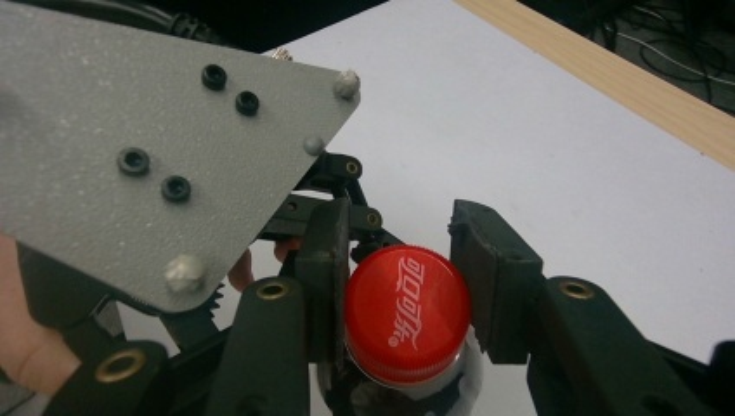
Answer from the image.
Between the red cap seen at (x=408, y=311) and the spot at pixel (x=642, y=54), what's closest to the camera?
The red cap seen at (x=408, y=311).
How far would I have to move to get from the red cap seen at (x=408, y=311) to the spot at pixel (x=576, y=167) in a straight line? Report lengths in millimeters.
317 mm.
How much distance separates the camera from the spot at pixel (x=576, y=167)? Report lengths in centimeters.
34 cm.
